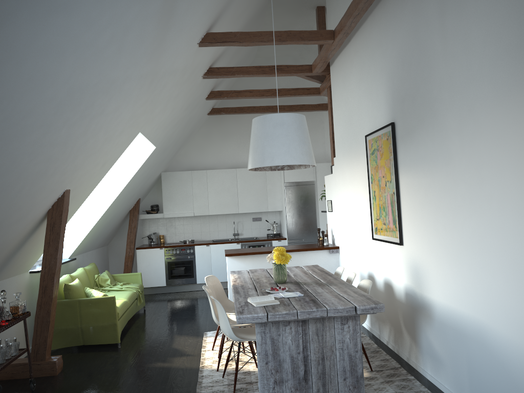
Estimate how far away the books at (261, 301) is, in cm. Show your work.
Opposite edges: (250, 303), (277, 300)
Actual size: about 22.3 cm
Size in the image = sqrt((277 - 250)^2 + (303 - 300)^2) = 27 px
Focal length: about 450 px
Depth = focal length * actual size / size in the image = 450 * 22.3 / 27 = 371.7 cm
